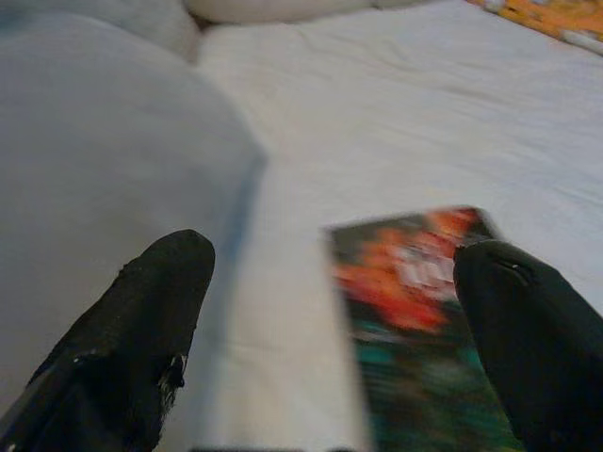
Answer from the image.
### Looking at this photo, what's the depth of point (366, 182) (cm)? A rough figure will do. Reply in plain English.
Depth: 42 centimeters.

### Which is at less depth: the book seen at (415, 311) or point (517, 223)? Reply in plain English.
The book seen at (415, 311).

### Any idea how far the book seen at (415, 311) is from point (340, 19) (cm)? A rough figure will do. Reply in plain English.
My estimate is 86 centimeters.

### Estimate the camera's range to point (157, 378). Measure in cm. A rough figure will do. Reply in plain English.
Point (157, 378) sits about 7 centimeters away.

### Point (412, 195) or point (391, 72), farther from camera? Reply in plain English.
Looks like point (391, 72).

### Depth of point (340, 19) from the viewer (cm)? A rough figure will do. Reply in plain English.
It's about 92 centimeters away.

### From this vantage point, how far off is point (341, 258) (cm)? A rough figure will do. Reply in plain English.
33 centimeters from the camera.

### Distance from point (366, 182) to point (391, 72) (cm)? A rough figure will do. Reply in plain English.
approx 34 centimeters

